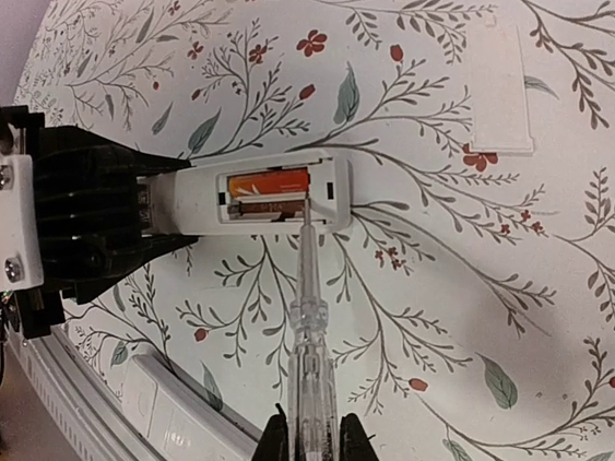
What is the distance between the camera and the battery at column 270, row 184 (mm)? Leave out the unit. 165
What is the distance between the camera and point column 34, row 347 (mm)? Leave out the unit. 337
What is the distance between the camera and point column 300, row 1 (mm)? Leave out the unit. 187
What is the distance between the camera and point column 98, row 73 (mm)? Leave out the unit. 294
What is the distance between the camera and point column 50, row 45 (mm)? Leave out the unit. 388
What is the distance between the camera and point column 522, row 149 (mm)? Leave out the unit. 131
